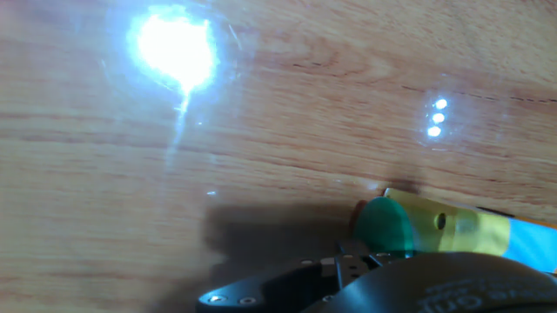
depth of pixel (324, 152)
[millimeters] 251
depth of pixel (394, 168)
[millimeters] 262
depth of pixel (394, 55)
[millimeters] 255
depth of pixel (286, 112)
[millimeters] 244
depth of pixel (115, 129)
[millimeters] 225
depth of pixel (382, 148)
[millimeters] 259
